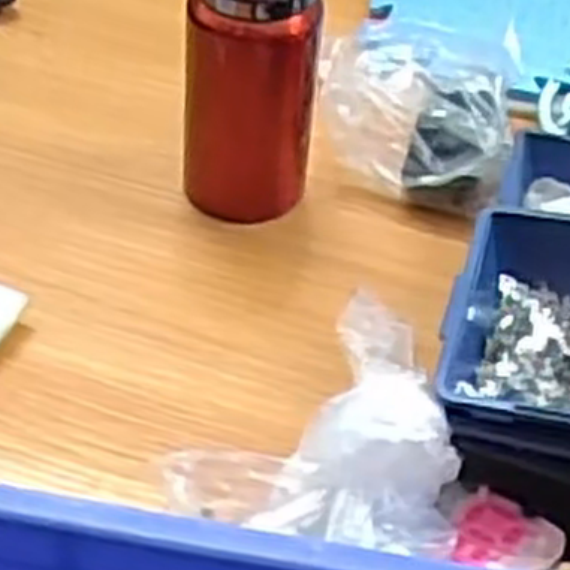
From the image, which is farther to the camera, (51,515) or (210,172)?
(210,172)

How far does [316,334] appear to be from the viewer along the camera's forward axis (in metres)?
0.749

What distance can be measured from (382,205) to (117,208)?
187 millimetres

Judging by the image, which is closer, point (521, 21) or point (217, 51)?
point (217, 51)

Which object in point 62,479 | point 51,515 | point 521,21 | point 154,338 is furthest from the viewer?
point 521,21

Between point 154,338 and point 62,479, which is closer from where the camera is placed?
point 62,479

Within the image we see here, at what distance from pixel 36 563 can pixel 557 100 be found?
0.603 meters

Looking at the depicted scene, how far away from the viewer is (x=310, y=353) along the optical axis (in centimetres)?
73.8

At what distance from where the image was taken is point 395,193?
834mm

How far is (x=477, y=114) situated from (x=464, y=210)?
0.075m

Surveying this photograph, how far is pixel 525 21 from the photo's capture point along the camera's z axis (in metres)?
0.967

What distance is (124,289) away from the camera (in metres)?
0.762

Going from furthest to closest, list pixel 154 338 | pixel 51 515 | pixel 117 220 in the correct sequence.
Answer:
pixel 117 220 > pixel 154 338 > pixel 51 515

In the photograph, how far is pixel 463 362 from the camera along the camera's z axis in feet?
2.147

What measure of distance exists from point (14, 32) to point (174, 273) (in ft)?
0.988

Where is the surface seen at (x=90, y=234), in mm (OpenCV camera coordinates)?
(-133, -35, 806)

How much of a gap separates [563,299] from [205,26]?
0.872ft

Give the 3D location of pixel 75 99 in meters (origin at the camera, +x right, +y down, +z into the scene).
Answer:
(-0.160, -0.142, 0.893)

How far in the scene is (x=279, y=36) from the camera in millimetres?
718

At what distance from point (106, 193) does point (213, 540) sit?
435mm

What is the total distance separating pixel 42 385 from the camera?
69.9 centimetres

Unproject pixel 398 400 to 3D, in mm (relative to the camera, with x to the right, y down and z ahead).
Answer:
(56, 56, 587)

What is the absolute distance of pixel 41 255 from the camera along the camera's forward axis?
0.778 m
